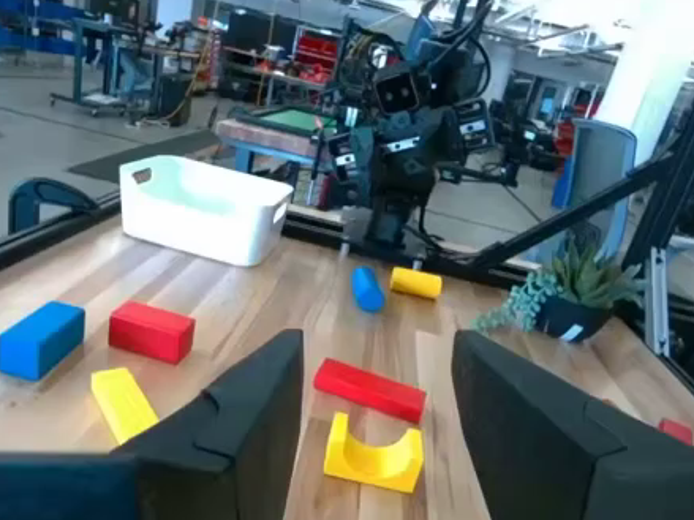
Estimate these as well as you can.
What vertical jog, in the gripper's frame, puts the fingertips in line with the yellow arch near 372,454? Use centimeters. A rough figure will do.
Shift 18 centimeters down.

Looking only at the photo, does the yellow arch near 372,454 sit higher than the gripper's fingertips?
No.

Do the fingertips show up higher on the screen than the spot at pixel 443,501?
Yes.

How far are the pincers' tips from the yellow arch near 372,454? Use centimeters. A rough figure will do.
It's 26 centimeters.

